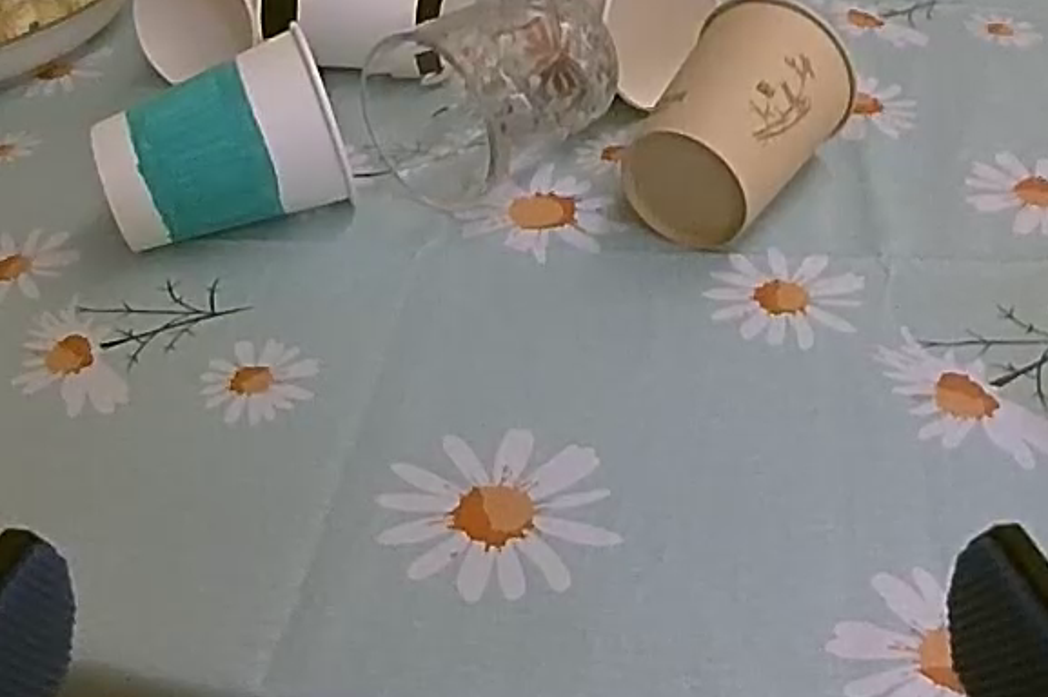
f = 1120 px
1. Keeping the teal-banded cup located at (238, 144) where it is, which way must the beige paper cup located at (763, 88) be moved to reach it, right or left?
left
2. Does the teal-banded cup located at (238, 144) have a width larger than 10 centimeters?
Nope.
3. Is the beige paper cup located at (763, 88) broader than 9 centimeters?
Nope.
